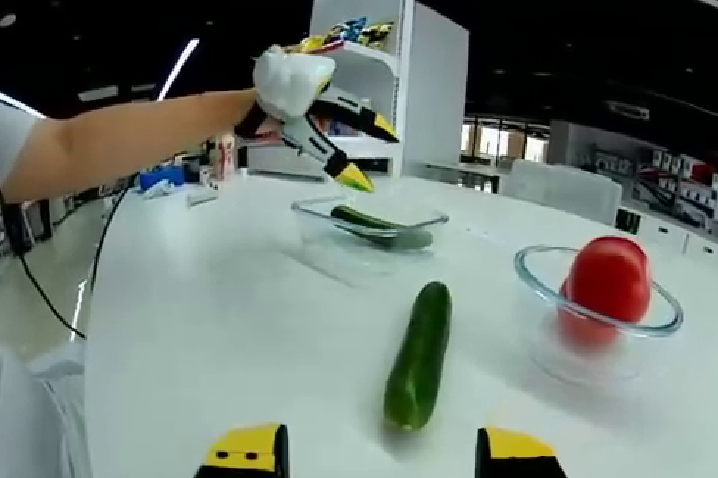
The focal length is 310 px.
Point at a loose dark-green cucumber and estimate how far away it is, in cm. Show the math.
Location: (420, 355)
Edge pixels: (399, 351), (443, 361)
Size in the image = sqrt((443 - 399)^2 + (361 - 351)^2) = 45 px
Actual size ≈ 2.9 cm
Distance from the camera = focal length * actual size / size in the image = 310 * 2.9 / 45 = 20.0 cm
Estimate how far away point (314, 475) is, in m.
0.13
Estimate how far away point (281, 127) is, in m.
0.31
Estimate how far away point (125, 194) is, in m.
1.03
